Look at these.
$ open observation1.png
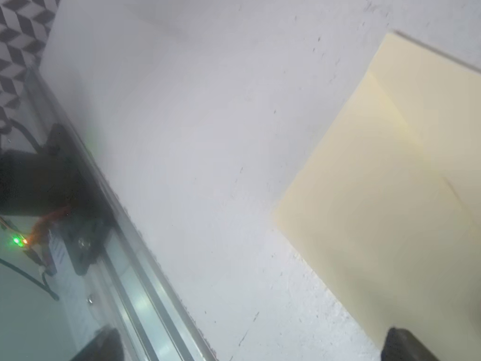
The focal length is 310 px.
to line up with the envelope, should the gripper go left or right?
Right.
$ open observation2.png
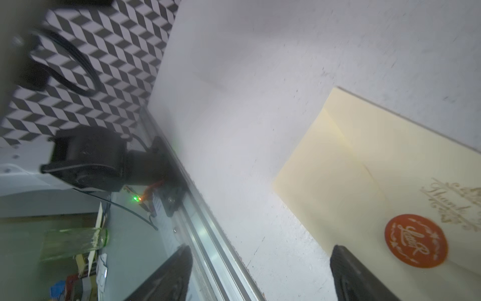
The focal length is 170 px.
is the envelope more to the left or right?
Right.
